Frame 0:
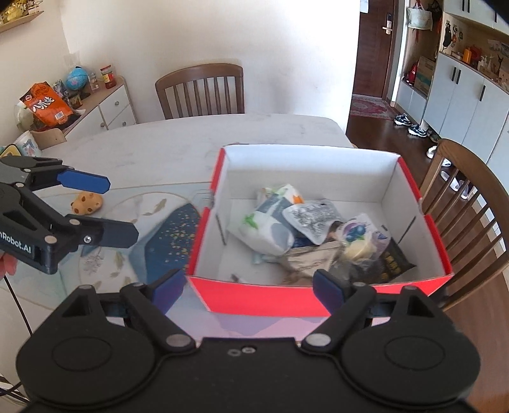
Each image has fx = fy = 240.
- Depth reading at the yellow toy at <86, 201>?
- Approximately 389 mm.
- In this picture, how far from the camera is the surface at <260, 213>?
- About 313 mm from the camera.
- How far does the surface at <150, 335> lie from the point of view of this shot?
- Roughly 60 mm from the viewpoint.
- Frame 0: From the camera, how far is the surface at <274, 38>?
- Looks like 917 mm.
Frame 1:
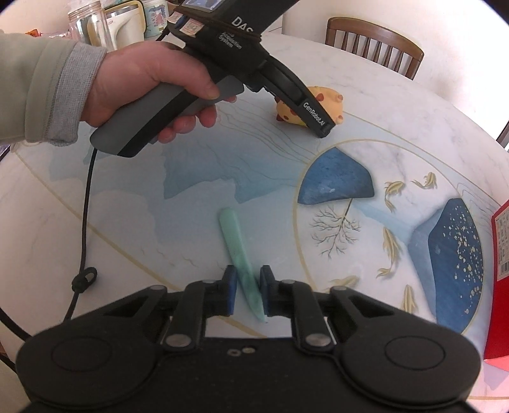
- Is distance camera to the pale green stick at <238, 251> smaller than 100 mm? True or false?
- false
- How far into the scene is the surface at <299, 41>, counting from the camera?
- 440 mm.
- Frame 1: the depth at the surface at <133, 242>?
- About 183 mm from the camera.
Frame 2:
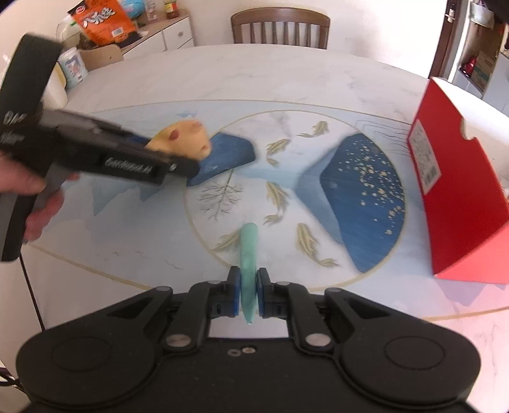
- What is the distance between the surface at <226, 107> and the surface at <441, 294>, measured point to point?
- Close to 360 mm.
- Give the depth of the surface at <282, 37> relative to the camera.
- It's 885 mm away.
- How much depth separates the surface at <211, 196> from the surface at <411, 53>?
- Around 533 mm deeper.
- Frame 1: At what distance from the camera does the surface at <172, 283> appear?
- 167 mm or so.
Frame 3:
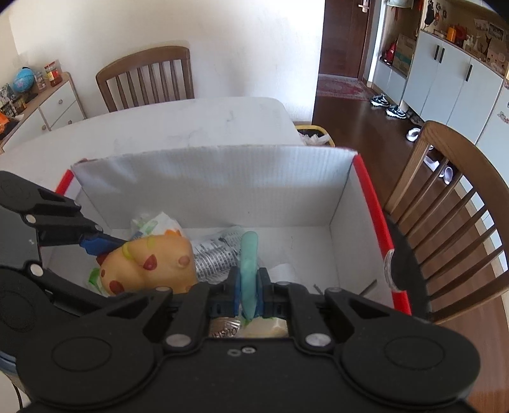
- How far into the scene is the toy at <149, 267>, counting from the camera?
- The depth is 140 mm.
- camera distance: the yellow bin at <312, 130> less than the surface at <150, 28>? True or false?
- false
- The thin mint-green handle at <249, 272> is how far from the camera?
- Estimated at 122 mm.
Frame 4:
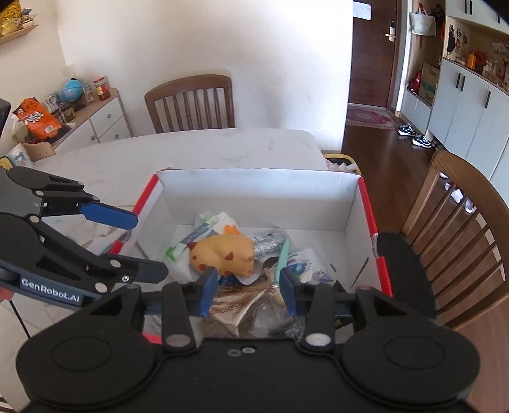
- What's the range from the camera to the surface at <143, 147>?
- The depth is 589 mm.
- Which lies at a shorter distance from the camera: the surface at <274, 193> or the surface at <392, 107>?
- It's the surface at <274, 193>.
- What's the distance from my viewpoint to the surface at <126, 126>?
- Roughly 1225 mm from the viewpoint.
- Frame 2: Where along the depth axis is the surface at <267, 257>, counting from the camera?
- 200 mm from the camera.
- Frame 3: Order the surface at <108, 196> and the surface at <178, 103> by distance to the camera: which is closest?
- The surface at <108, 196> is nearer.
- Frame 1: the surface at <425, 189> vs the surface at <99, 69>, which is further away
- The surface at <425, 189> sits farther back.
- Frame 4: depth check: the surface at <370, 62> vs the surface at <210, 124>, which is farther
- The surface at <370, 62>, it's more distant.
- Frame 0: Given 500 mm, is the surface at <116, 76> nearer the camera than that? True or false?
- false
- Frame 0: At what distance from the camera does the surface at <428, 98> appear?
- About 1629 mm.
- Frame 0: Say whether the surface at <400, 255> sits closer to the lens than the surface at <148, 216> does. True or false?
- true
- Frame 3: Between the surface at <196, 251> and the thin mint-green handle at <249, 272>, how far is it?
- Straight line: 103 mm.
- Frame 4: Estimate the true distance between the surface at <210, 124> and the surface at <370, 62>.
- Somewhere around 2265 mm.
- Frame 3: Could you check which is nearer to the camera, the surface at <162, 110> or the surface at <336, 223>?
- The surface at <336, 223> is in front.
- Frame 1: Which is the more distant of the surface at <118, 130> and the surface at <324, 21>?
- I'd go with the surface at <324, 21>.
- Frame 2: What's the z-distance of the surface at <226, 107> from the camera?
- 324 mm from the camera.
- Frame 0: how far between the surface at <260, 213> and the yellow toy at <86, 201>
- 345 mm or so.
